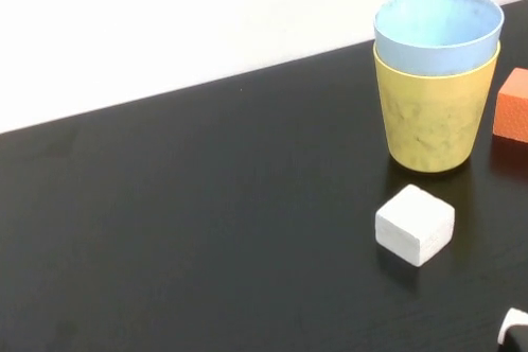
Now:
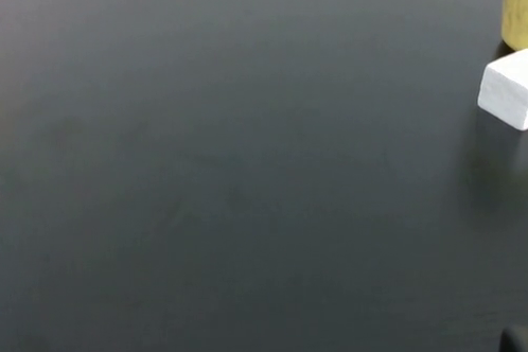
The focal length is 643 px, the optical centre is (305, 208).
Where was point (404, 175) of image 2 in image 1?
[319, 347]
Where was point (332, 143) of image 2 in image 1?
[249, 319]
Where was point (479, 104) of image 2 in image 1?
[378, 240]
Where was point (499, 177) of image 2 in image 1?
[404, 331]
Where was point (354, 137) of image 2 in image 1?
[269, 306]
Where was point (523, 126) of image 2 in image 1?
[419, 263]
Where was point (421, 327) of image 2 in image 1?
out of view
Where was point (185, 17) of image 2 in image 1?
[89, 179]
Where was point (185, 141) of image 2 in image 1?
[110, 347]
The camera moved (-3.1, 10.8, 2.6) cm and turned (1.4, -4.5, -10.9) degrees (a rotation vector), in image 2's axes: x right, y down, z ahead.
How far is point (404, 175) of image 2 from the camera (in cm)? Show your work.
Same point in image 1: (319, 347)
Lens distortion: small
With the camera's turn undone = (319, 347) rotated by (-1.4, 4.5, 10.9) degrees = (341, 369)
Disparity in y = 369 - 175 = 194 px
Pixels from centre = 369 - 208 = 161 px
Depth = (focal length * move down - pixels from centre * move ahead) / disparity = (643 * 10.8 - 161 * 2.6) / 194 = (6944.4 - 418.6) / 194 = 6525.8 / 194 = 33.6 cm
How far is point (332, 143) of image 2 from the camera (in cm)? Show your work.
Same point in image 1: (249, 319)
Lens distortion: small
With the camera's turn undone = (249, 319) rotated by (-1.4, 4.5, 10.9) degrees = (278, 327)
Disparity in y = 327 - 143 = 184 px
Pixels from centre = 327 - 208 = 119 px
Depth = (focal length * move down - pixels from centre * move ahead) / disparity = (643 * 10.8 - 119 * 2.6) / 184 = (6944.4 - 309.4) / 184 = 6635 / 184 = 36.1 cm
